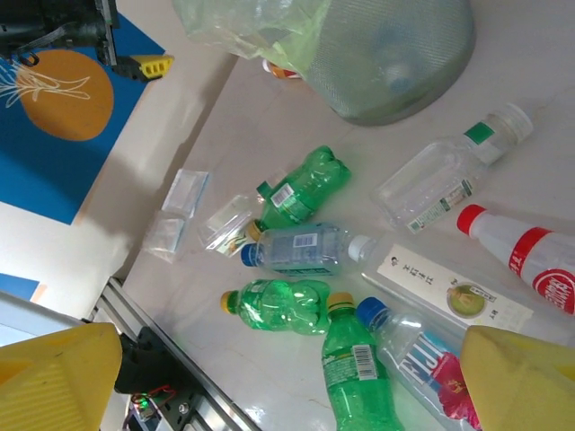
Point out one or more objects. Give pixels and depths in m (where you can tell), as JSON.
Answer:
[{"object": "blue cap", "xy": [249, 255], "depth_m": 0.478}, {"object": "large clear bottle", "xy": [440, 180]}]

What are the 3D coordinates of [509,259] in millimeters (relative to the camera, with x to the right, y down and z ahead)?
(188, 37, 294)

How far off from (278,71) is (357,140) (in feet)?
0.689

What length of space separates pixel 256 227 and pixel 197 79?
0.492 m

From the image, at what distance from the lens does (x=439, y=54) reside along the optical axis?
0.389m

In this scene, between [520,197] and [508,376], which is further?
[520,197]

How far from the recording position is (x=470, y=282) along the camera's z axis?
0.287 metres

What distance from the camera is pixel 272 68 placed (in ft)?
2.006

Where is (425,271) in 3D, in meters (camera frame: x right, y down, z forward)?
(0.124, 0.050, 0.312)

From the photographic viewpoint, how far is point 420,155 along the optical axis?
0.364 metres

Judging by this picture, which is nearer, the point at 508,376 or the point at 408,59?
the point at 508,376

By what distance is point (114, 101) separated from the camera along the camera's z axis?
704 millimetres

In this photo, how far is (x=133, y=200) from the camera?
2.558ft

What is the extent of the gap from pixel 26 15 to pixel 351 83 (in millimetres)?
365

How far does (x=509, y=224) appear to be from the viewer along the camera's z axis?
1.001 feet

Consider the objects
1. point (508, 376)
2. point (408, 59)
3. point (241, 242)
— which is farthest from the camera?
point (241, 242)

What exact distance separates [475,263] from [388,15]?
0.249 meters

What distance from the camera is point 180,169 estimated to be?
76.1 centimetres
